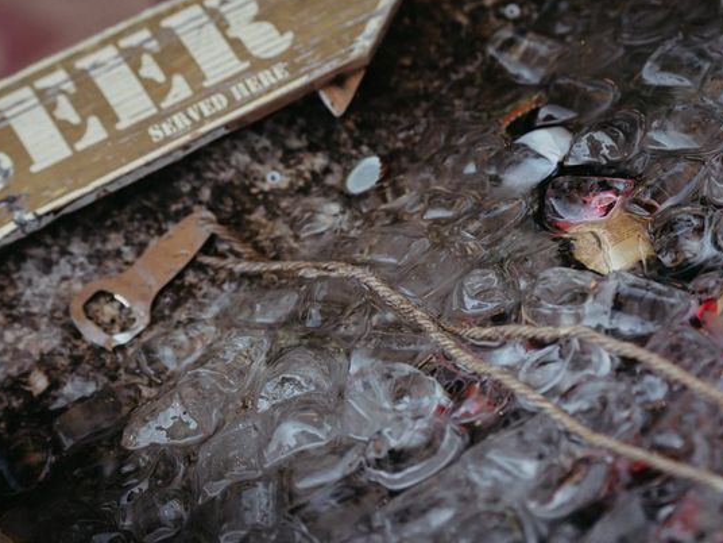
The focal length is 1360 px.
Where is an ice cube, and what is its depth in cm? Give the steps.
Location: (637, 305)
Endpoints: (591, 304), (691, 307)
Apparent size = √((691 − 591)² + (307 − 304)²) = 100 px
True size ≈ 4.8 cm
Distance from the camera = focal length × true size ÷ apparent size = 1360 × 4.8 ÷ 100 = 65.3 cm
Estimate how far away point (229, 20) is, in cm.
81.4
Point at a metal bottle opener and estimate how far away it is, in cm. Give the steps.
Location: (142, 281)
Endpoints: (82, 335), (212, 215)
Apparent size = √((212 − 82)² + (335 − 215)²) = 177 px
True size ≈ 10.0 cm
Distance from the camera = focal length × true size ÷ apparent size = 1360 × 10.0 ÷ 177 = 76.8 cm
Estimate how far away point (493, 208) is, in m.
0.737
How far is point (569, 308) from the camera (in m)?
0.664
